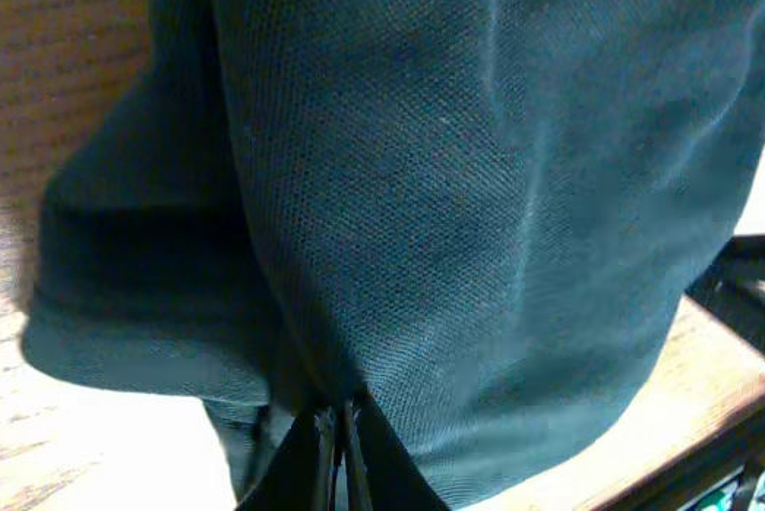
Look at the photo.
Operator: To line the hand up with the dark cloth near (401, 194), how far left or right, and how far up or down?
(A) 0.5 inches right, 1.6 inches up (B) 0.5 inches right, 1.6 inches down
Robot: (A) 0.5 inches right, 1.6 inches up
Operator: How far does the TCP still need to travel forward to reach the level of the dark cloth near (401, 194)?
Robot: 0.7 inches
